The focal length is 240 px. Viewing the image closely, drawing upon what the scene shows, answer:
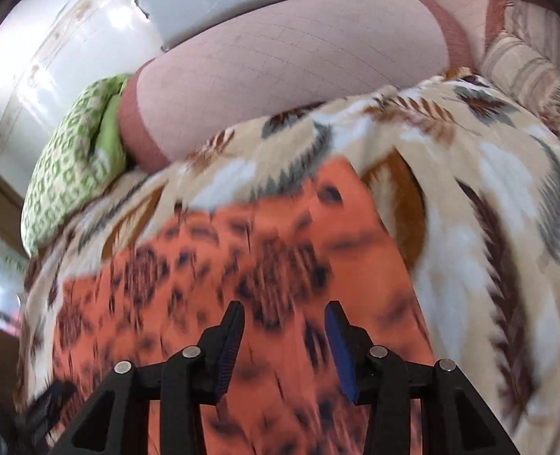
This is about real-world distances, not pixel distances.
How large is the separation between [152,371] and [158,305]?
16.2 centimetres

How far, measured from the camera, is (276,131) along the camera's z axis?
13.20 inches

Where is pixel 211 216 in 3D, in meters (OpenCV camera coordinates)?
(-0.072, -0.013, 0.246)

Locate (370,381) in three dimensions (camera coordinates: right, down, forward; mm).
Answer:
(29, 48, 60)

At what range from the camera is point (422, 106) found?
255mm

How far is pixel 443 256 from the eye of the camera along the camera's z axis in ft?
0.515

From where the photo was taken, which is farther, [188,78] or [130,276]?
[188,78]

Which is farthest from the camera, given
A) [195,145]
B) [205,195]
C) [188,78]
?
[195,145]

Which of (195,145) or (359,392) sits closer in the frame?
(359,392)

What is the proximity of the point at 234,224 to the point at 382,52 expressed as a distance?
0.401 metres

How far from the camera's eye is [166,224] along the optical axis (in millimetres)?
267

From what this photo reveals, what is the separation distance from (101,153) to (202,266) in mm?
406

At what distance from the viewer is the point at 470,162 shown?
0.583 ft

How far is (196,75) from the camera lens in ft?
1.169

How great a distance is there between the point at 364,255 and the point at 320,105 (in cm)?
30.1

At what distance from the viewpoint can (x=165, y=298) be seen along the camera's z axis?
0.675 ft

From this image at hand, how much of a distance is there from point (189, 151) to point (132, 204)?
0.152 m

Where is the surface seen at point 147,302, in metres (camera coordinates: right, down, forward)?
(-0.137, 0.075, 0.212)

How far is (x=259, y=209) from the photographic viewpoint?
0.754 ft

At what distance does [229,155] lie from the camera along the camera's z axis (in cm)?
34.2

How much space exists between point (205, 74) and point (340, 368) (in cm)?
46.2

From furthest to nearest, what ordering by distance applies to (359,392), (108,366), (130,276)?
(130,276) → (108,366) → (359,392)

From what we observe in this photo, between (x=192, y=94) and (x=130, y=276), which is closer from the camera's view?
(x=130, y=276)
